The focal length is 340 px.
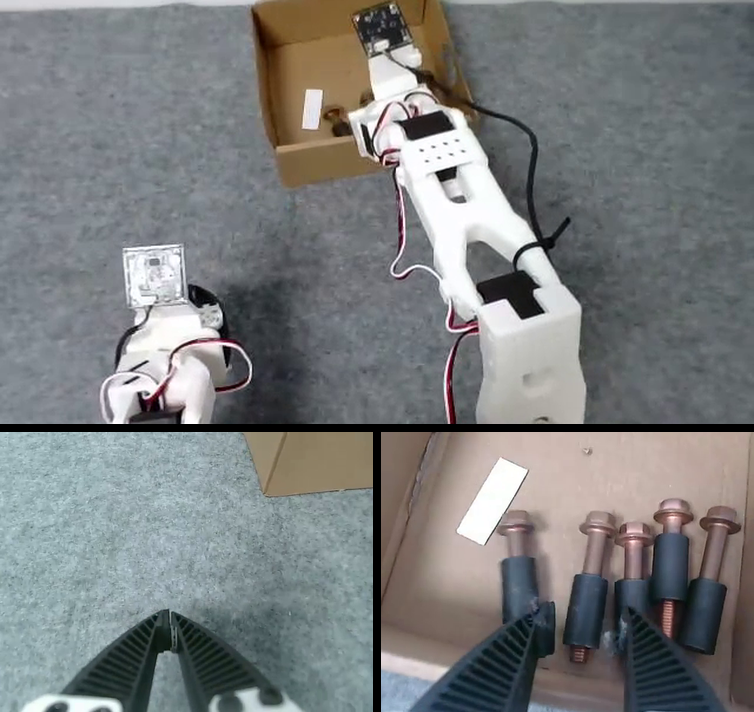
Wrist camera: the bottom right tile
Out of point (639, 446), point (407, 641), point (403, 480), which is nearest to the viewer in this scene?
point (407, 641)

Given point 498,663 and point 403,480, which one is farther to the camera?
point 403,480

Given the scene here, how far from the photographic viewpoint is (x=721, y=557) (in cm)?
17.7

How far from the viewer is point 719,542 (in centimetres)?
17.5

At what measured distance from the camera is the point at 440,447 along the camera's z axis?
194 mm

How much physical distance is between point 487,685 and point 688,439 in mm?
182

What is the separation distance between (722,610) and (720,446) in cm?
10.2

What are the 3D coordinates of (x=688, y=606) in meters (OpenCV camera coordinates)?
(0.060, 0.017, 0.169)

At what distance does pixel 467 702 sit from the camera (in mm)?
86

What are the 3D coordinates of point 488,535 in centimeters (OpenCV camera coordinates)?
(-4.2, -2.0, 18.5)

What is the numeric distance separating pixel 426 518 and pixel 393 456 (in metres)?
0.035

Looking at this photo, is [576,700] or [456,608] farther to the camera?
[456,608]

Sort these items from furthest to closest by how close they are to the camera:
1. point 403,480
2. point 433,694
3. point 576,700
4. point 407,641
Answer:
1. point 403,480
2. point 407,641
3. point 576,700
4. point 433,694

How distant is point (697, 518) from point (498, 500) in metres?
0.112

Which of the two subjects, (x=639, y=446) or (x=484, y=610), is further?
(x=639, y=446)

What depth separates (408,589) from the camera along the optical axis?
7.04 inches

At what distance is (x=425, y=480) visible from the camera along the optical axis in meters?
0.190

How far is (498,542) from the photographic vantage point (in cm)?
18.5

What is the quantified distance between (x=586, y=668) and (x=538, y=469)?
0.112 m

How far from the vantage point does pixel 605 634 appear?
0.176m

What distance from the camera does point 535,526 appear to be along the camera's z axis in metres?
0.188

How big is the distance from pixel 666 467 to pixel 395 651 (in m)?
0.166

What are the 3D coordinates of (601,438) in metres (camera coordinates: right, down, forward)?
(0.020, -0.079, 0.201)
